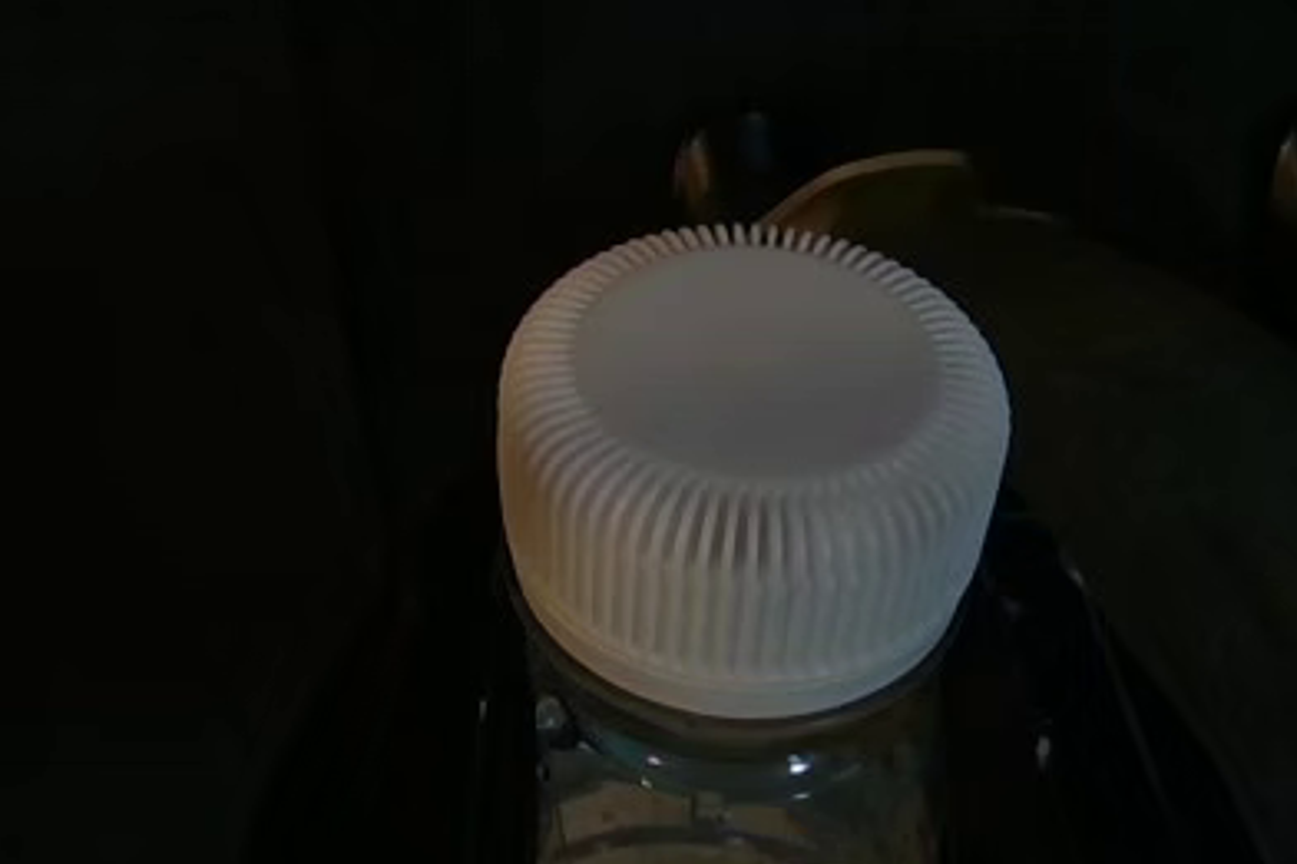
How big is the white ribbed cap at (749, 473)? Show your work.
Real span ≈ 2.8 cm
Edge pixels: (501, 473), (1000, 473)
Span in pixels = 1000 − 501 = 499 px
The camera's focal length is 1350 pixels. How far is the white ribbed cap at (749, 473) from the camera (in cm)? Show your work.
Depth = focal length × real span ÷ span in pixels = 1350 × 2.8 ÷ 499 = 7.6 cm
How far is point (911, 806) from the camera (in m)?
0.079
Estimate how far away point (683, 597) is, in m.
0.070
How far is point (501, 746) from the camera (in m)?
0.073
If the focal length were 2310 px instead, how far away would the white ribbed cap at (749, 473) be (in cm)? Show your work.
Depth = focal length × real span ÷ span in pixels = 2310 × 2.8 ÷ 499 = 13.0 cm
